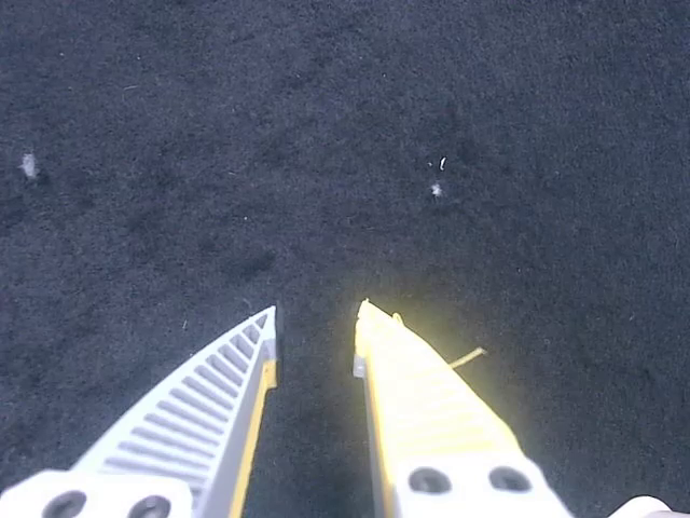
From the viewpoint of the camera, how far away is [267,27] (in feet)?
0.748

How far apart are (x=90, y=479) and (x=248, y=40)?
200 millimetres

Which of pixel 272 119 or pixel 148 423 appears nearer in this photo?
pixel 148 423

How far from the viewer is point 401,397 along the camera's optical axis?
0.331 feet

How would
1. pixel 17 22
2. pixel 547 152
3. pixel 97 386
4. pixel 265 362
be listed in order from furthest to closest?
pixel 547 152 > pixel 17 22 > pixel 97 386 > pixel 265 362

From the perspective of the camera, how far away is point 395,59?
0.804 feet

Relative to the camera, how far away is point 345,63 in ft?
0.772

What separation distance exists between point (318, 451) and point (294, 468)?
0.010 metres

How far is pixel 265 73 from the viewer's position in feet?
0.724

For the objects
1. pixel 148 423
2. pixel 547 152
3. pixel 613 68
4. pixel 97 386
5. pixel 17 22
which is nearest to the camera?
pixel 148 423

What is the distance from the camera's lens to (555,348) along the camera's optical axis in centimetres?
22.7

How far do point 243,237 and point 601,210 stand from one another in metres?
0.188

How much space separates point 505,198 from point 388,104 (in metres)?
0.073

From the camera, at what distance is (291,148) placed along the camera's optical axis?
214 mm

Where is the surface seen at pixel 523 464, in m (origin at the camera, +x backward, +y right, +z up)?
(-0.079, 0.031, -0.034)

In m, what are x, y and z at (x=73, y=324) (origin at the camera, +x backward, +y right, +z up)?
(-0.171, -0.090, -0.025)

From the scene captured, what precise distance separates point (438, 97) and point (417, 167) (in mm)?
43

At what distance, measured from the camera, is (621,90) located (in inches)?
11.44

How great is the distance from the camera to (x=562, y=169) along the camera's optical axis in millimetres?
259

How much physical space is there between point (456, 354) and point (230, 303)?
9.8 cm

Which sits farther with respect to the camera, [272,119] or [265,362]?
[272,119]

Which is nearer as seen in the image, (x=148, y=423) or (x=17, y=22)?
(x=148, y=423)

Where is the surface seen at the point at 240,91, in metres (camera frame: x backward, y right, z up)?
(-0.215, -0.040, 0.070)
